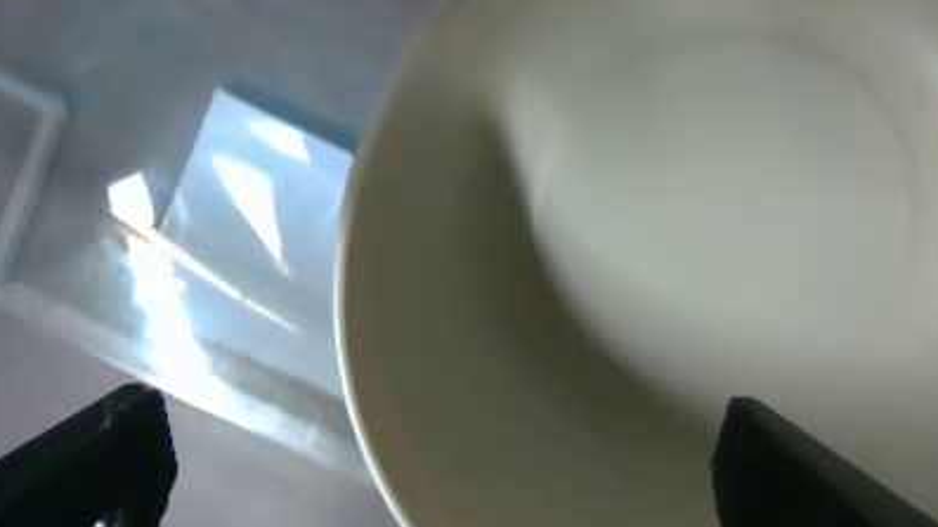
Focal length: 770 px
The lateral move that lines the hand up with the cream bowl @ (771, 202) is 3.2in right.
Relative to the camera, the cream bowl @ (771, 202) sits at a depth of 7.3in.
